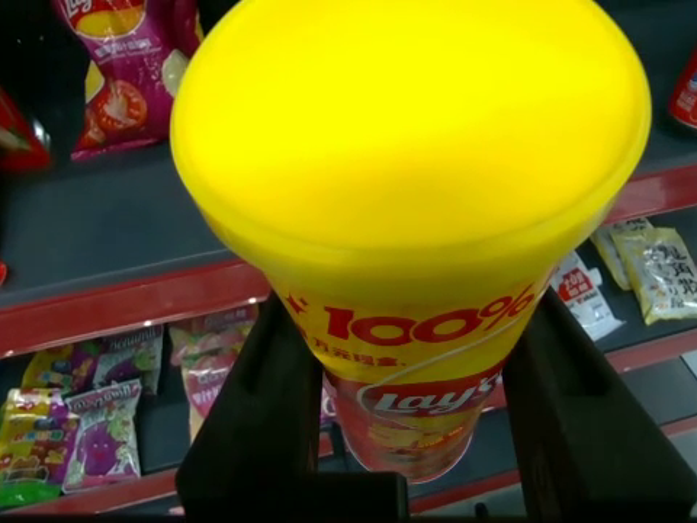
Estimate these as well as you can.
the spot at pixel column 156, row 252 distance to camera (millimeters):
389
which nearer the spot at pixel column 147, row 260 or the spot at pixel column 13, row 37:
spot at pixel column 147, row 260
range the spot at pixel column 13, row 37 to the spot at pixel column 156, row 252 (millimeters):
332
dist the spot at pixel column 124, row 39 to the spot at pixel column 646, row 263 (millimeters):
852
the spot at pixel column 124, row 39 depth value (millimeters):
430
